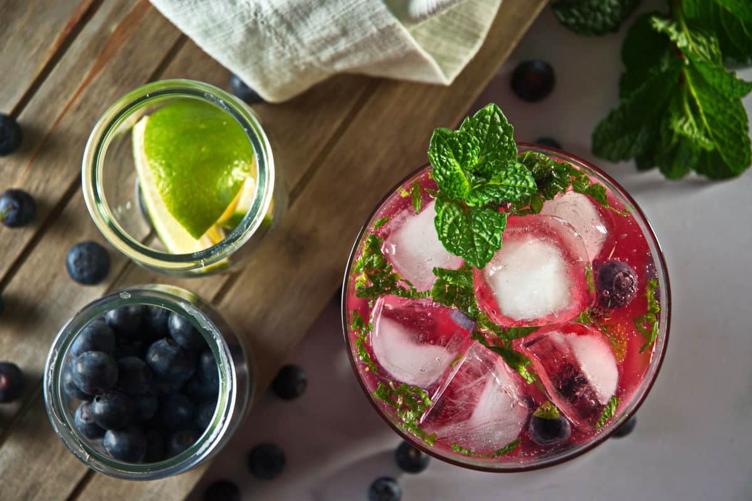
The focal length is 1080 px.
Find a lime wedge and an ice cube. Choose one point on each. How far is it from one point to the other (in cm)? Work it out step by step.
Lime wedge: pixel (193, 162), depth ≈ 34.2 cm
Ice cube: pixel (534, 274), depth ≈ 31.5 cm
Difference in the image plane ≈ 10.9 cm
Depth difference = 34.2 - 31.5 = 2.7 cm
Straight-line distance = √(difference in the image plane² + depth difference²) = √(10.9² + 2.7²) = 11.2 cm
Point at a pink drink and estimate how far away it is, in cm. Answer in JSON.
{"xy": [510, 295], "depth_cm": 31.3}
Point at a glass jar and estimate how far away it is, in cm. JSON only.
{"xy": [219, 347], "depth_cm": 34.1}
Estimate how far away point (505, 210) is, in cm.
32.0
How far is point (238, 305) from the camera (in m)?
0.384
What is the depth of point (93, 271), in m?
0.378
